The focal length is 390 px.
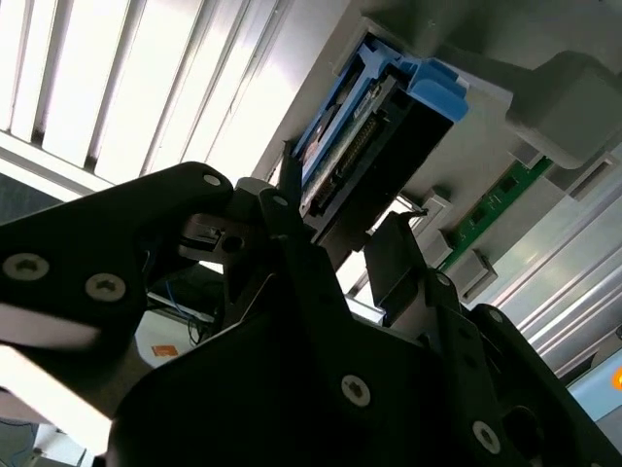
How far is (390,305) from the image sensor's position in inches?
5.01

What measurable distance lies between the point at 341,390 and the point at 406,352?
2.9 cm

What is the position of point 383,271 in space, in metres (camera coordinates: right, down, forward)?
(0.026, 0.015, 0.138)

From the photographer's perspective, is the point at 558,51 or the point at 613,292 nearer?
the point at 558,51

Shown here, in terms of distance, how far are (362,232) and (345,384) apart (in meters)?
0.076

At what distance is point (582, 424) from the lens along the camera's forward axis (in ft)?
0.282

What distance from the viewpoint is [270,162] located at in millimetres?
279

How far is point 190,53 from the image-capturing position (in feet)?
0.812

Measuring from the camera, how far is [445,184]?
0.281 metres

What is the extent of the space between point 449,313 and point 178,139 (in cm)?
24.0

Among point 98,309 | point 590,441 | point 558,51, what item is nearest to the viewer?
point 98,309

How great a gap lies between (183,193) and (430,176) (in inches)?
8.66

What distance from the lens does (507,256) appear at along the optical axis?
12.52 inches

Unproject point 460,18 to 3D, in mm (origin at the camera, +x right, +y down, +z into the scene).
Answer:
(90, -127, 228)

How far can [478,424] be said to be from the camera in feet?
0.221

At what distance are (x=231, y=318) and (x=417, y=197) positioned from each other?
0.218 meters

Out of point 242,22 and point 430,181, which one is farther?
point 430,181

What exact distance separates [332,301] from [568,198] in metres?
0.286

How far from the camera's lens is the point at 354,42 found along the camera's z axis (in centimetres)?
21.4

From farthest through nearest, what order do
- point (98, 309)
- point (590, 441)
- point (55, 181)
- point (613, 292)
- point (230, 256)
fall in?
point (613, 292) > point (55, 181) > point (230, 256) > point (590, 441) > point (98, 309)

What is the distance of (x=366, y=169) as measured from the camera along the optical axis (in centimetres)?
12.2

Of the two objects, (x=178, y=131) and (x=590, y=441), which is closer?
(x=590, y=441)

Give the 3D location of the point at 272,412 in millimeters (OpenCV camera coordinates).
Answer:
(-6, 30, 63)
